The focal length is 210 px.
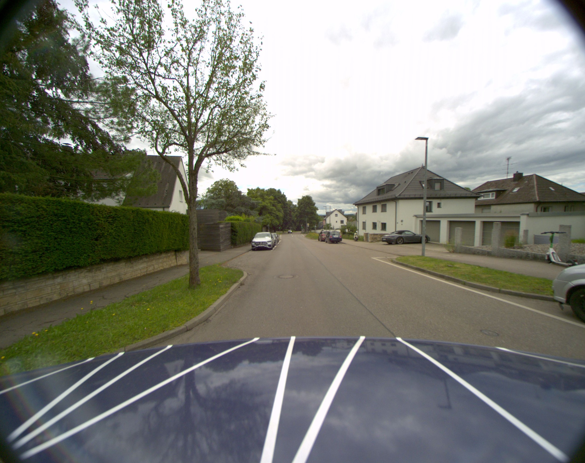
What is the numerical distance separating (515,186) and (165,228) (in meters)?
46.0

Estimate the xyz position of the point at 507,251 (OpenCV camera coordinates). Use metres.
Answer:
(11.08, 0.89, 10.65)

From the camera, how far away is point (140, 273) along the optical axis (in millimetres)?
7635

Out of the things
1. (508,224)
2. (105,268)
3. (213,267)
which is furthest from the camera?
(508,224)

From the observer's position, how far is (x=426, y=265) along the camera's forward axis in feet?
29.5

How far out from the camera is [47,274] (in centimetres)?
446

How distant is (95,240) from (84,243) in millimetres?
306

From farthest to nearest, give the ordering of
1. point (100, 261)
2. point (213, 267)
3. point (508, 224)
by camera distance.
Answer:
1. point (508, 224)
2. point (213, 267)
3. point (100, 261)

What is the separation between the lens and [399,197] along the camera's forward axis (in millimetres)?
26219

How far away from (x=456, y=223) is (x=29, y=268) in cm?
2408

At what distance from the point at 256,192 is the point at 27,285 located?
71.1m

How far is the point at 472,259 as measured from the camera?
10.5m

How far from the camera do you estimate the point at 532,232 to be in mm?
13239

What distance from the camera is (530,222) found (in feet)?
43.1

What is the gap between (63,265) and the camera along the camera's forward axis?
4.73m

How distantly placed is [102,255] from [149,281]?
6.75 feet

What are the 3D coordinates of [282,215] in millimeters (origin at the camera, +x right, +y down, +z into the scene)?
(-3766, -6426, 70458)

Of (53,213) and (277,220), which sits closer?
(53,213)

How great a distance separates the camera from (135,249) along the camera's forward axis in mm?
6893

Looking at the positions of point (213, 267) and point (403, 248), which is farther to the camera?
point (403, 248)

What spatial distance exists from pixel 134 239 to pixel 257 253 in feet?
33.2

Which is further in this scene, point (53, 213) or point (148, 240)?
point (148, 240)

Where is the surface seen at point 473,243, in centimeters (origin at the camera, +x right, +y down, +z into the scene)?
(1463, 76, 1669)
